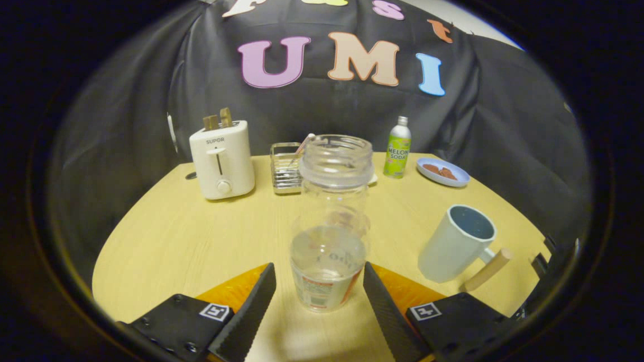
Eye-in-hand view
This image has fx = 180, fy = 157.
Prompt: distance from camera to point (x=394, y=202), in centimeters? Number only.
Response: 38.0

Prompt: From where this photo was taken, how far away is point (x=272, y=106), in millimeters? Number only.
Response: 671

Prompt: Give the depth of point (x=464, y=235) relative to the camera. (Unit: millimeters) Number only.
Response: 146

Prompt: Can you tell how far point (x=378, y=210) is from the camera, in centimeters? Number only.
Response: 34.7

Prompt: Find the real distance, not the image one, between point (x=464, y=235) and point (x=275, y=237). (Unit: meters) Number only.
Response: 0.260

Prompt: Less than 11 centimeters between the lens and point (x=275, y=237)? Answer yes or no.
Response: no

